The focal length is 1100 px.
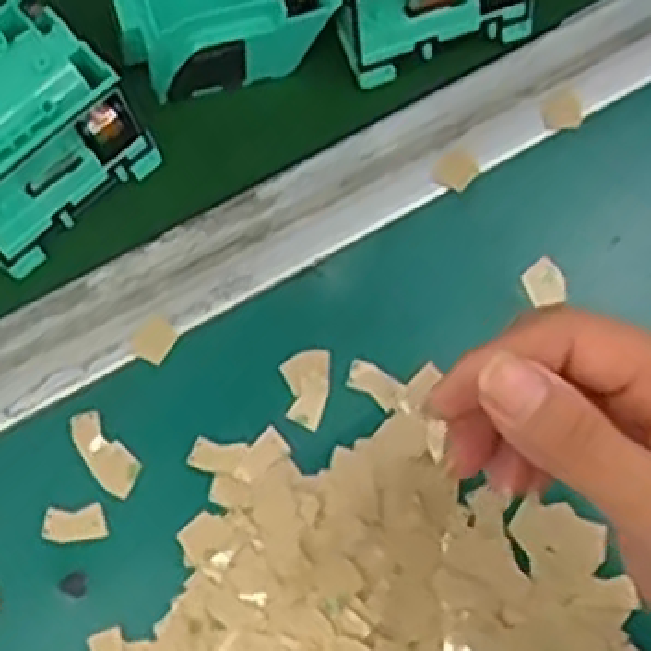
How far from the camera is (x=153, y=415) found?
37.8cm

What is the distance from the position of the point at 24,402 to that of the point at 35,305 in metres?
0.04

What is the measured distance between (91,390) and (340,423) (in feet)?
0.29

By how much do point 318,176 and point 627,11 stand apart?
145mm

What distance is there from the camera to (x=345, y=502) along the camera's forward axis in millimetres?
372

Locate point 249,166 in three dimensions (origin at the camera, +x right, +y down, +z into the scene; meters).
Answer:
(-0.030, -0.064, 0.438)

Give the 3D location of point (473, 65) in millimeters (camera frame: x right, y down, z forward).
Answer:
(57, -102, 431)

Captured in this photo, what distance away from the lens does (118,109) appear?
38.9 cm

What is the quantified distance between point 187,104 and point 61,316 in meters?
0.10

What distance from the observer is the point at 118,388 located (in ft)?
1.25

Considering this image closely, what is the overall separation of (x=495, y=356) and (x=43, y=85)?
0.20 metres

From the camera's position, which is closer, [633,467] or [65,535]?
[633,467]

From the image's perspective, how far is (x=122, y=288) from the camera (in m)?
0.40

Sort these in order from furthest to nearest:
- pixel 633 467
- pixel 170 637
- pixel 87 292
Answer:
pixel 87 292
pixel 170 637
pixel 633 467

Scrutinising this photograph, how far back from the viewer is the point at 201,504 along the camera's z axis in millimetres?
371

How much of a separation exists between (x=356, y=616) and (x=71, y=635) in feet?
0.31

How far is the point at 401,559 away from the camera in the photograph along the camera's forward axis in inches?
14.39

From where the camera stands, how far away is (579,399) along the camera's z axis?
283mm

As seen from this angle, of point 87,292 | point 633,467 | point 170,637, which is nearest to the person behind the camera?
point 633,467

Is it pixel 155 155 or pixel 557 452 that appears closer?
pixel 557 452

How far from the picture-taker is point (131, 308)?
392mm

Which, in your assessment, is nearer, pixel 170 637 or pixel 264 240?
pixel 170 637

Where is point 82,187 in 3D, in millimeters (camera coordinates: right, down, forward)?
(-89, -51, 398)
